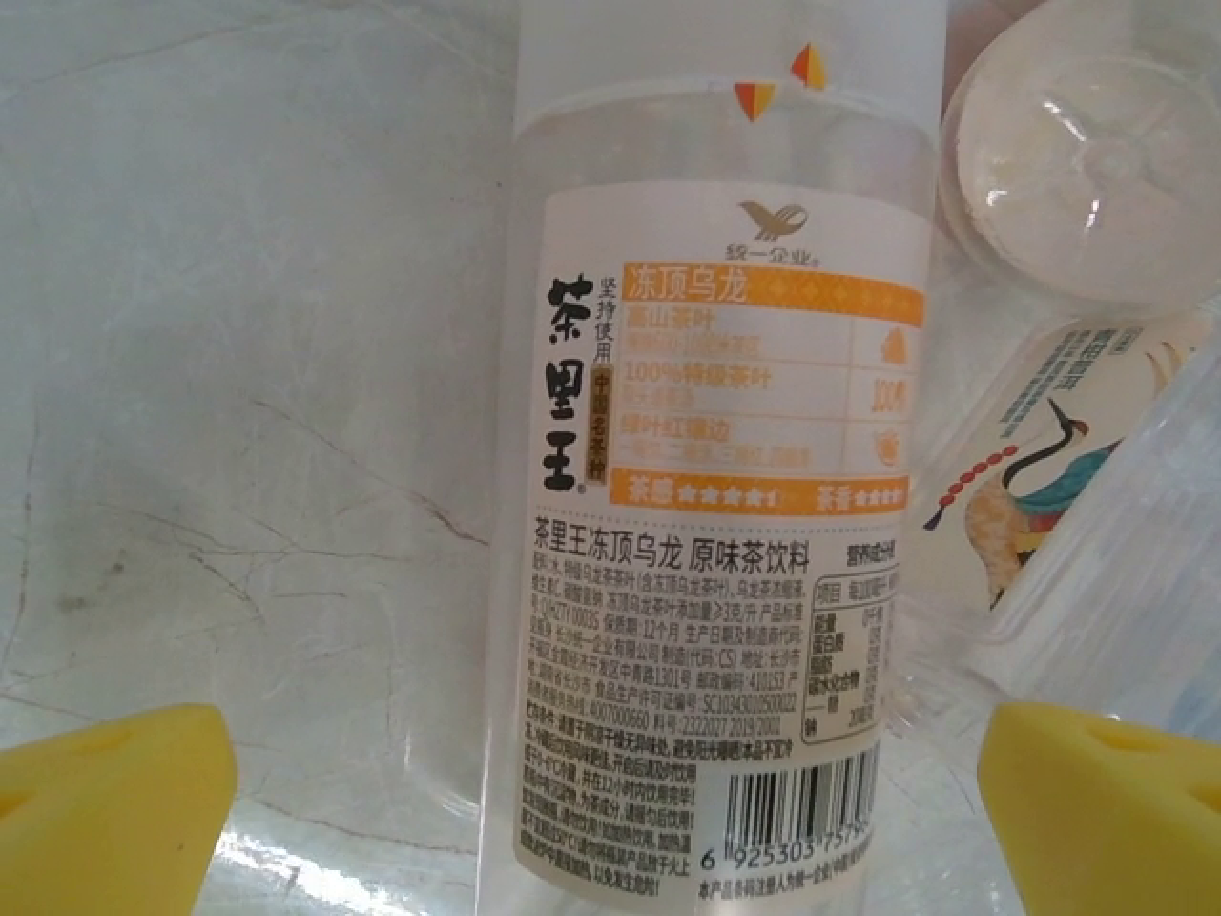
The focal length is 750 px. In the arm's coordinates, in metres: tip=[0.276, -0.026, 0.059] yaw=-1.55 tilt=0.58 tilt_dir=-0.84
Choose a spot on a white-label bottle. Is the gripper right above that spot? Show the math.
White-label bottle: pixel (727, 157)
Spot straight below the gripper: (606, 743)
Error right in the picture: about 0.009 m
Error up in the picture: about 0.069 m
Picture right, in the arm's axes = (cos(yaw), sin(yaw)) = (cos(-1.55), sin(-1.55)) = (0.021, -1.000)
Picture up, in the arm's axes = (-sin(yaw), cos(yaw)) = (1.000, 0.021)
Move = error right * picture right + error up * picture up = 0.009 * (0.021, -1.000) + 0.069 * (1.000, 0.021) = (0.069, -0.008) m
Target = tip + move = (0.276, -0.026) + (0.069, -0.008) = (0.345, -0.034) m
Distance to move = sqrt(0.069^2 + (-0.008)^2) = 0.069 m
Lined up (within 0.02 m)? 0.069 >= 0.02, so no
